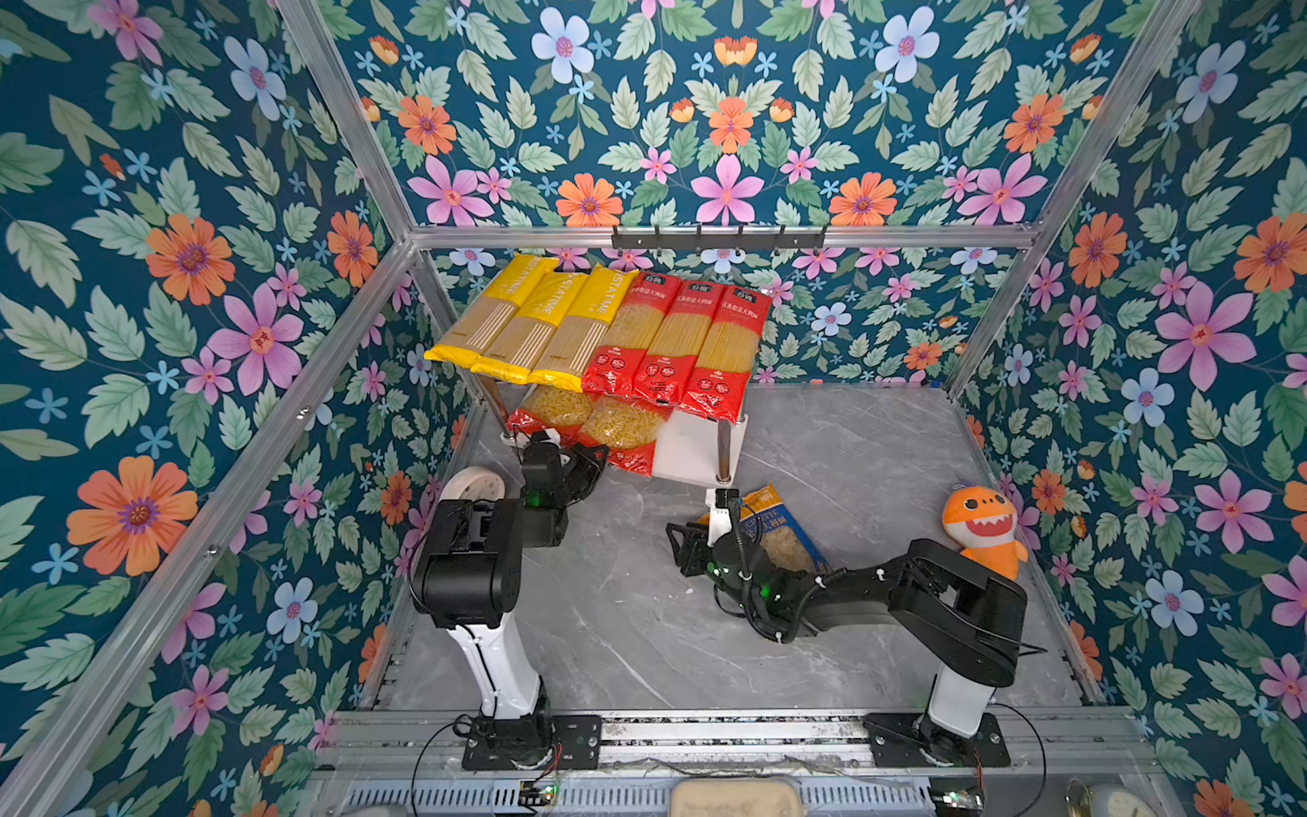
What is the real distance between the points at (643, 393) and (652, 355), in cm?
7.3
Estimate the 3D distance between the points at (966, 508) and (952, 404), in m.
0.436
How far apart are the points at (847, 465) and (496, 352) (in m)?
0.743
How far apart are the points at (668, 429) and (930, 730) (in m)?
0.673
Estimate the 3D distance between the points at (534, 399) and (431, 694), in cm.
56.1
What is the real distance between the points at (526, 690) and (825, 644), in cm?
49.2
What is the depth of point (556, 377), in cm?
74.3
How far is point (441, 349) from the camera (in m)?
0.779
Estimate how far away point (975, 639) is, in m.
0.465
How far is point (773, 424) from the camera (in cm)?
116.0
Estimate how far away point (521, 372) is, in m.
0.749
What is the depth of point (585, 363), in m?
0.755
